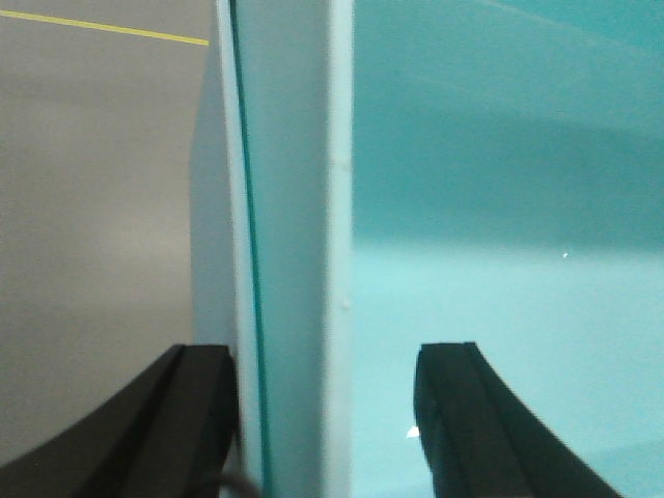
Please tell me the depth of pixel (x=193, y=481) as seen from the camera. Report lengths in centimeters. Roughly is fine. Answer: 7 centimeters
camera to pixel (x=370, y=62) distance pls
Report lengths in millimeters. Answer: 229 millimeters
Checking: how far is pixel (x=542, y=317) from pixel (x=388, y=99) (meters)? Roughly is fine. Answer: 0.12 meters
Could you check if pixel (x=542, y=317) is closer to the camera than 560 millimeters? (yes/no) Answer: yes
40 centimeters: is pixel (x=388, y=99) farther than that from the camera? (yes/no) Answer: no
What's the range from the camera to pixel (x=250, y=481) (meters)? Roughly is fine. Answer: 0.10 meters
